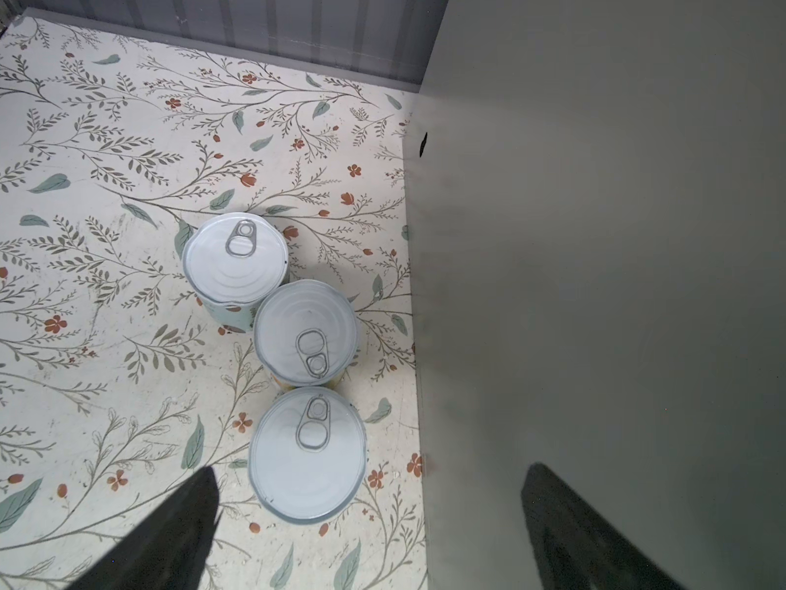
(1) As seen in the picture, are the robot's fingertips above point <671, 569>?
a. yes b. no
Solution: a
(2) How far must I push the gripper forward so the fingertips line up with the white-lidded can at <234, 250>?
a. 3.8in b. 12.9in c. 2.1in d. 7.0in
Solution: d
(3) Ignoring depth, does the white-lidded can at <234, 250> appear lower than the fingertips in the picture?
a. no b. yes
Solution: a
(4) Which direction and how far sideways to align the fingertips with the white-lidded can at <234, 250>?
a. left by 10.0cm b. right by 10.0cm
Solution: a
